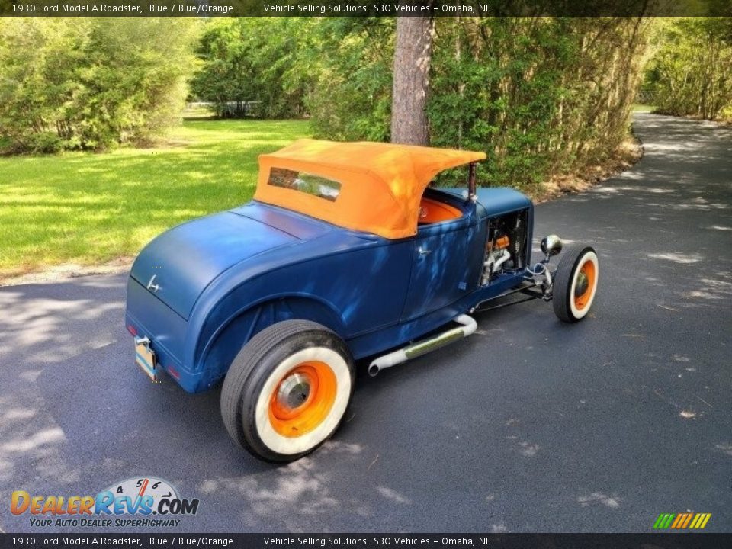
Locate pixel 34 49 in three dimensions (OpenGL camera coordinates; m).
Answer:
(-8.99, 6.11, -13.78)

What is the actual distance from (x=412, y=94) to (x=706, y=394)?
20.7 ft

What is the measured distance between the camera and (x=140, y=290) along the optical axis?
10.7ft

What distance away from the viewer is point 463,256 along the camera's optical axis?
12.6ft

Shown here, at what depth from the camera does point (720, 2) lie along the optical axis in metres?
21.1

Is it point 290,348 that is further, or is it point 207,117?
point 207,117

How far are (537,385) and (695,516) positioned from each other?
4.14ft

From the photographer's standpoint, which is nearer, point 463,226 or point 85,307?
point 463,226

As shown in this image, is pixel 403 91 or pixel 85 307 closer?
pixel 85 307

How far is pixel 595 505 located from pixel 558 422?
71 cm

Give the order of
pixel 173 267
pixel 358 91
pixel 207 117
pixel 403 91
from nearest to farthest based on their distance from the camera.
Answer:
pixel 173 267 → pixel 403 91 → pixel 358 91 → pixel 207 117

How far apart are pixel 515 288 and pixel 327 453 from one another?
2678 mm

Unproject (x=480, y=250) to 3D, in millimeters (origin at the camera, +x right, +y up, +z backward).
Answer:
(914, 191, -4047)

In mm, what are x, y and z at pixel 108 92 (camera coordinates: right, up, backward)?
(-7498, 5298, -14797)

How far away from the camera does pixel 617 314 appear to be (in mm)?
4738

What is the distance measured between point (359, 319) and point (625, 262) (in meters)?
4.34

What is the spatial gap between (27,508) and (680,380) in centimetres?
409

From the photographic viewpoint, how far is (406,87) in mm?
8227

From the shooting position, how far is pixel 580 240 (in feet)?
23.5

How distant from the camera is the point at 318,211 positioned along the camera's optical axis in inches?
139

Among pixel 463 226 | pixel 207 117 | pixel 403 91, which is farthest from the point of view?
pixel 207 117

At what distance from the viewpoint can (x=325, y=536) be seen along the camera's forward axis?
237 centimetres

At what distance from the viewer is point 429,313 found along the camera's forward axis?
3.78 metres
